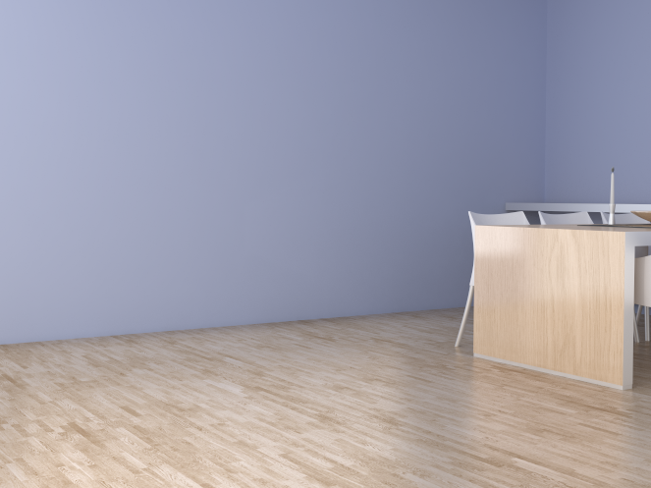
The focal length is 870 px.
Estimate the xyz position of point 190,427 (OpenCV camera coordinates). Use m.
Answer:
(-0.50, 0.68, 3.27)

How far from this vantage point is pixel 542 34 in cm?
731

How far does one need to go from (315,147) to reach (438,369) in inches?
90.3

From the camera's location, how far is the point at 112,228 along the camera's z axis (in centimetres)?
540

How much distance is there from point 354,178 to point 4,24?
257cm

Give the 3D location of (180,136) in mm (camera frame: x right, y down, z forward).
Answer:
(-931, -688, 5609)

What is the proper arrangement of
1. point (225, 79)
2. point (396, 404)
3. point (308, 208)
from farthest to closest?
point (308, 208) → point (225, 79) → point (396, 404)

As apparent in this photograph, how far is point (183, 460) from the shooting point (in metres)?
2.87

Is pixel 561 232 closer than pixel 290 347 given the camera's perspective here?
Yes

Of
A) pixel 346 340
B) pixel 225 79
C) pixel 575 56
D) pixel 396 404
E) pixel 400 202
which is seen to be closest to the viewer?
pixel 396 404

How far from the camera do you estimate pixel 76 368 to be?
439 cm

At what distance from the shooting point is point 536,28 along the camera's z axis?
727 cm

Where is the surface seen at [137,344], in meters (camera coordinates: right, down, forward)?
(-1.09, 0.58, 5.12)

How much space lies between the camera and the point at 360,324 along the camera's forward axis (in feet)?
19.6

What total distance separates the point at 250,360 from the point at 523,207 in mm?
3233

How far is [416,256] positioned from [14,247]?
117 inches

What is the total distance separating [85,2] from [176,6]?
1.90ft

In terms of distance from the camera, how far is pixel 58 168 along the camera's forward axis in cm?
521

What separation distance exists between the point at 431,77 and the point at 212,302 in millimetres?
2465

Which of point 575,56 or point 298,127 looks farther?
point 575,56

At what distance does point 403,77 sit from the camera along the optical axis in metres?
6.54

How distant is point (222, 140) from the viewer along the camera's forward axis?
5.77 metres

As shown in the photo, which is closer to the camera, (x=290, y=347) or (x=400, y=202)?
(x=290, y=347)
